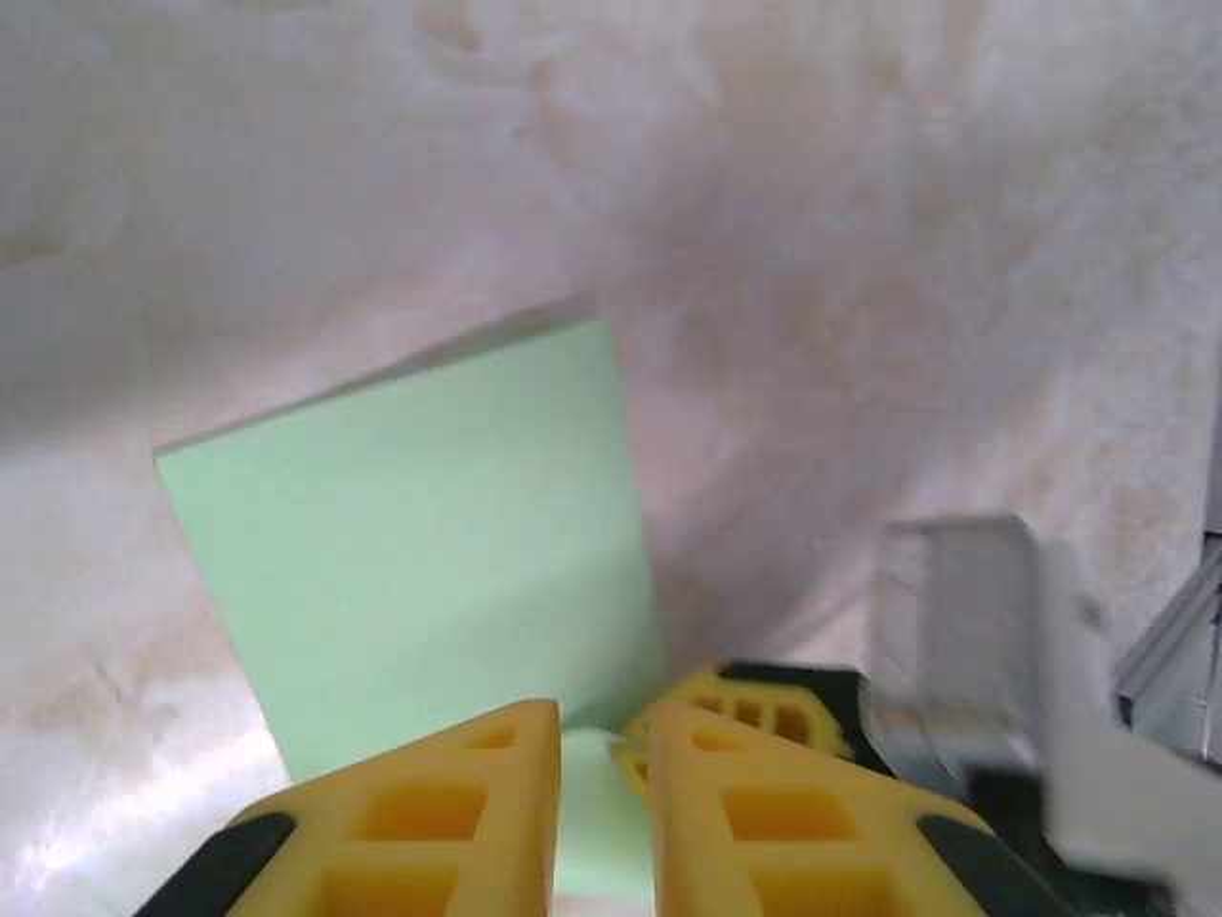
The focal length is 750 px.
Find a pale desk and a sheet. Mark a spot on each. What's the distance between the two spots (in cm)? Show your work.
Pale desk: pixel (917, 228), depth: about 25.8 cm
Sheet: pixel (411, 554), depth: about 16.2 cm
Offset across the image: about 18.1 cm
Depth offset = 25.8 - 16.2 = 9.6 cm
Total distance = sqrt(offset across the image^2 + depth offset^2) = sqrt(18.1^2 + 9.6^2) = 20.5 cm
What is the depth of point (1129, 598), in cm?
47.0
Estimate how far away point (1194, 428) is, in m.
0.492
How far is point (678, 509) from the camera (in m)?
0.210
